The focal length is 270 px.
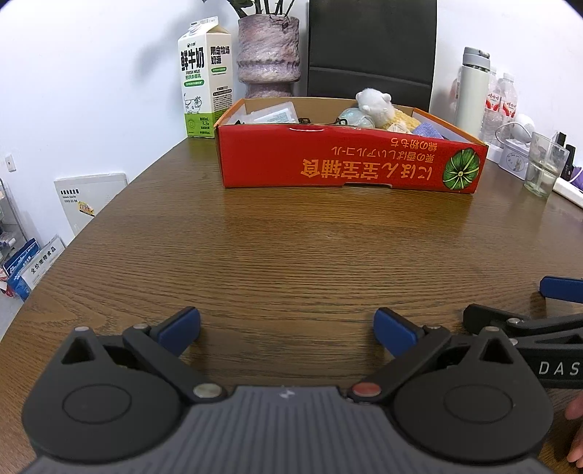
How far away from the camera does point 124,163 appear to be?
2.365 feet

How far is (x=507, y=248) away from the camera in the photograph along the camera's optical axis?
0.210 metres

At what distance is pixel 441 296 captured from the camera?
0.547ft

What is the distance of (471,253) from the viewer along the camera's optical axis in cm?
20.4

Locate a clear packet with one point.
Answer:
[273,113]

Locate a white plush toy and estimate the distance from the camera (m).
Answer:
(374,104), 0.368 m

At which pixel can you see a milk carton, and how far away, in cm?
(204,84), 39.0 cm

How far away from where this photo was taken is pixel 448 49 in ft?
1.446

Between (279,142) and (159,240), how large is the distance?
0.144 m

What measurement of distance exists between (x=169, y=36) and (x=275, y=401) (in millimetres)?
765

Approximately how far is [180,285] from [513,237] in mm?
329

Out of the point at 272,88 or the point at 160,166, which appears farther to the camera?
the point at 272,88

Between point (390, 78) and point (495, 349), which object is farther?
point (390, 78)

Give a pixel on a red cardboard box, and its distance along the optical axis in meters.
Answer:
(350, 164), 0.269 meters

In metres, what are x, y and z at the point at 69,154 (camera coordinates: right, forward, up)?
(-0.791, 0.701, 0.320)

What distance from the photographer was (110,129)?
0.650 meters

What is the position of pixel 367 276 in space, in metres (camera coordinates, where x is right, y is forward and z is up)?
(0.055, 0.184, -0.023)

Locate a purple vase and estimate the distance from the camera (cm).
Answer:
[268, 55], 41.7 cm

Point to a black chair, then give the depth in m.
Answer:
(372, 47), 0.403 m

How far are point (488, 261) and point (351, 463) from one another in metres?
0.231

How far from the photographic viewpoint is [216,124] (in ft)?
0.805

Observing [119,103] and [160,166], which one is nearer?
[160,166]

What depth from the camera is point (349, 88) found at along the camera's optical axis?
0.457 meters
